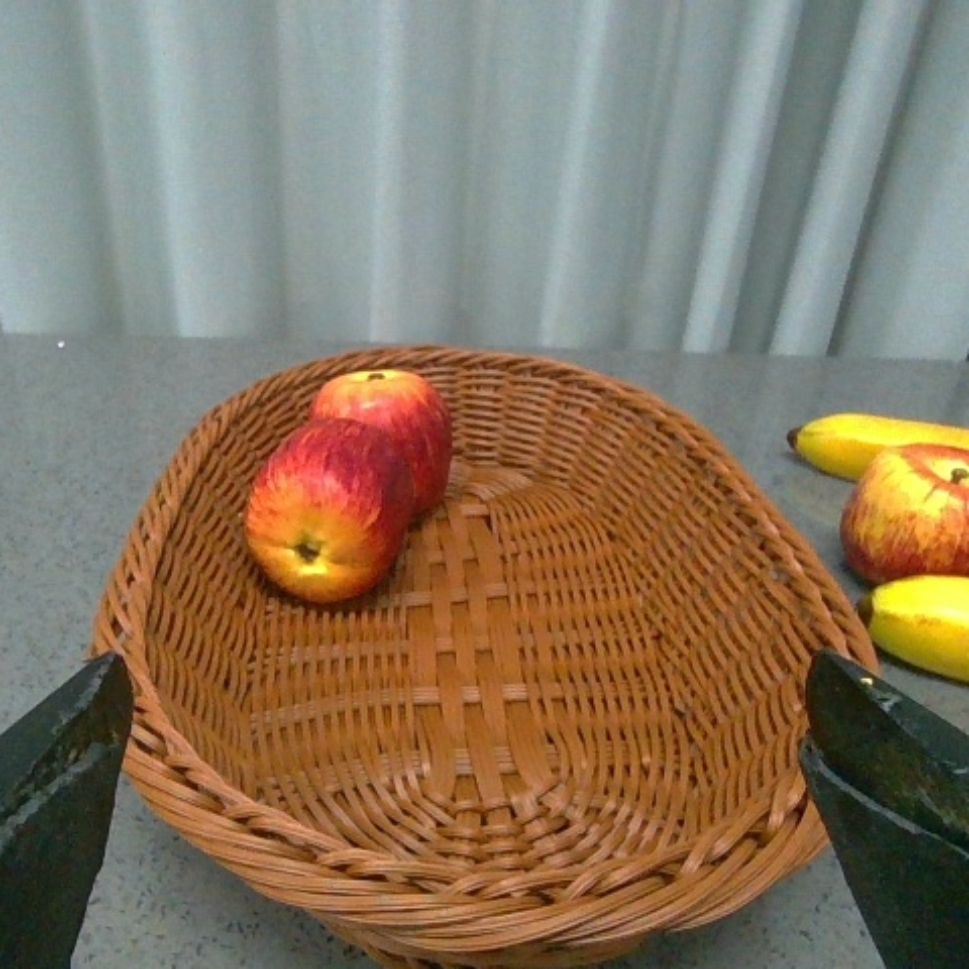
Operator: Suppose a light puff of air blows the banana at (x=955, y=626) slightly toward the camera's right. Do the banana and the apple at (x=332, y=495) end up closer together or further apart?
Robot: further apart
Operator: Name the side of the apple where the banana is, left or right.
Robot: right
